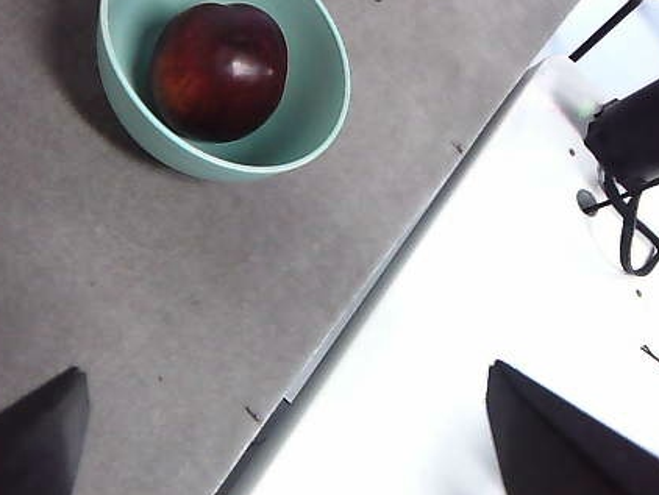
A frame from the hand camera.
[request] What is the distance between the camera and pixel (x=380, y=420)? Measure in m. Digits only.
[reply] 0.360
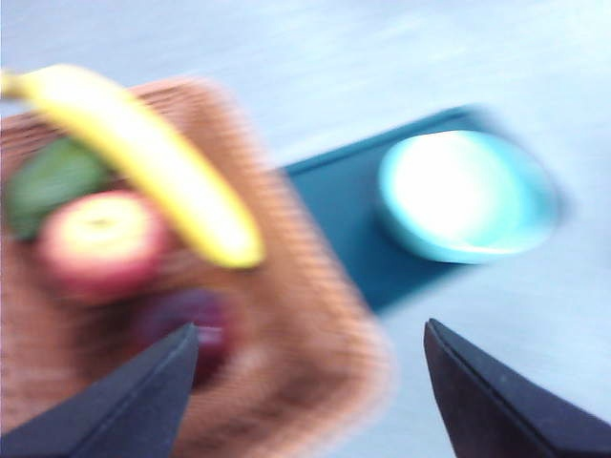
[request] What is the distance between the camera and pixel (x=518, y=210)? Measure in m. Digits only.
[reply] 0.362
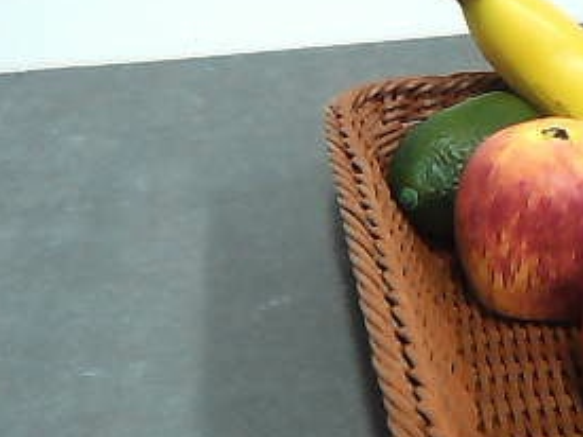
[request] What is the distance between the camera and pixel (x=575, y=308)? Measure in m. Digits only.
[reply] 0.339
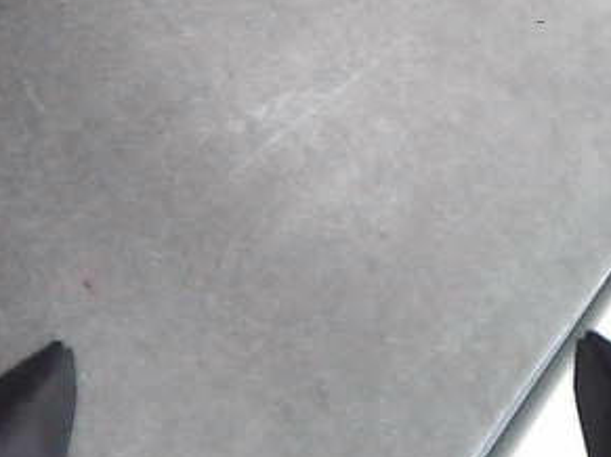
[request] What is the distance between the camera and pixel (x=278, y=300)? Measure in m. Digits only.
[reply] 0.368
